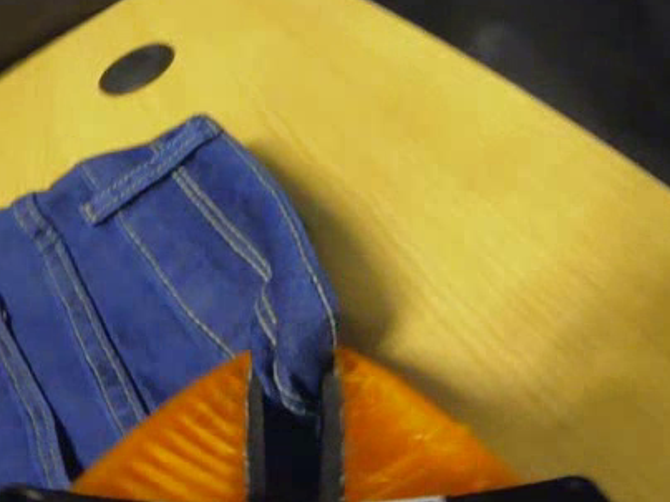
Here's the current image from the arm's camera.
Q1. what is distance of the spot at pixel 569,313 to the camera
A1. 17.1 cm

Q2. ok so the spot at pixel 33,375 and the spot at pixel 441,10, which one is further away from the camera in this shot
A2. the spot at pixel 441,10

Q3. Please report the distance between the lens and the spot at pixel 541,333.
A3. 17.0 cm

